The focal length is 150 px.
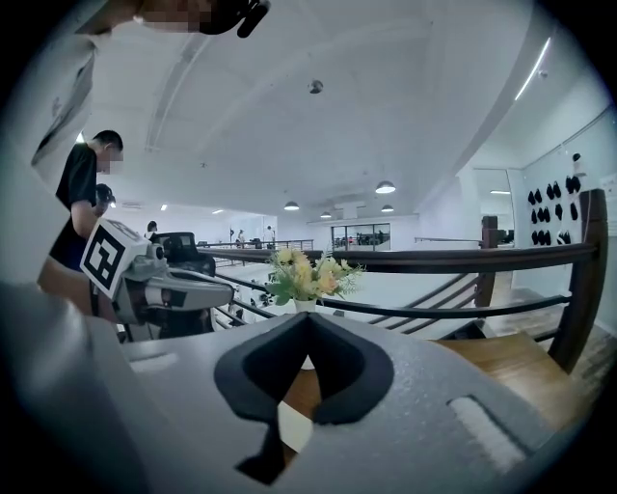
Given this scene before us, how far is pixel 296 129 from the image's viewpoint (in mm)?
2552

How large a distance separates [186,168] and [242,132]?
1685mm

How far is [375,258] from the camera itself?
19.64 inches

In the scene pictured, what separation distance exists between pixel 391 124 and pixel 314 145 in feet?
5.654

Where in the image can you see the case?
[294, 427]

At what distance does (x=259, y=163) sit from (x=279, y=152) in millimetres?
654

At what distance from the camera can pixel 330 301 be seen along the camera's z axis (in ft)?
2.054

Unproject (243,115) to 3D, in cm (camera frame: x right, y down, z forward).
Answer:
(-123.7, -240.8, 207.4)

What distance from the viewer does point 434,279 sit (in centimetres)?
144.9

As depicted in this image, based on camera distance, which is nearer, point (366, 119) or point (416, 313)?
point (416, 313)

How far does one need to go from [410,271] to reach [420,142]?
359.8cm

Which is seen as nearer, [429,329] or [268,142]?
[429,329]

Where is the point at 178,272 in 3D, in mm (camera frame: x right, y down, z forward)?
(-185, 42, 164)

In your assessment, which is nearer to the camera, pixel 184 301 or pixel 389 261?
pixel 184 301

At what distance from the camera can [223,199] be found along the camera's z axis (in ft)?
13.527

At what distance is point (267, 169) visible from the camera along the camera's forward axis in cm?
375.3

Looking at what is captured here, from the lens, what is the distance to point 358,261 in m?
0.533

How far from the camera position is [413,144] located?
98.55 inches
